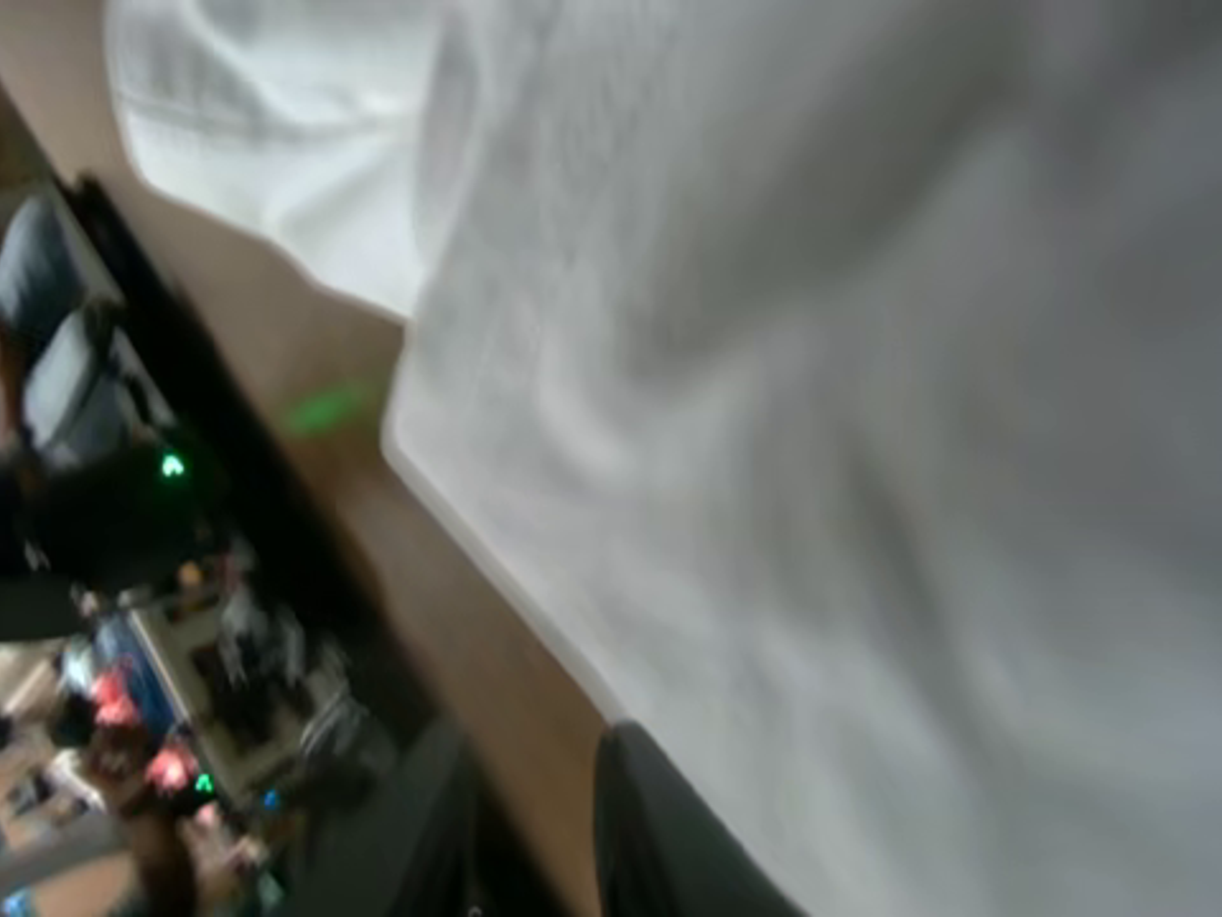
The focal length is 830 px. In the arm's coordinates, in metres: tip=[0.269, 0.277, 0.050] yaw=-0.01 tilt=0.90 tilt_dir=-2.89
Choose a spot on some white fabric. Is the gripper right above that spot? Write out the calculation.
White fabric: pixel (871, 434)
Spot straight below the gripper: (852, 528)
Gap right in the picture ≈ -0.001 m
Gap up in the picture ≈ 0.017 m
Picture right, in the arm's axes = (cos(yaw), sin(yaw)) = (cos(-0.01), sin(-0.01)) = (1.000, -0.010)
Picture up, in the arm's axes = (-sin(yaw), cos(yaw)) = (0.010, 1.000)
Move = gap right * picture right + gap up * picture up = -0.001 * (1.000, -0.010) + 0.017 * (0.010, 1.000) = (-0.001, 0.017) m
Goal = tip + move = (0.269, 0.277) + (-0.001, 0.017) = (0.268, 0.294) m
Distance to move = sqrt((-0.001)^2 + 0.017^2) = 0.017 m
Lined up (within 0.02 m)? 0.017 < 0.02, so yes
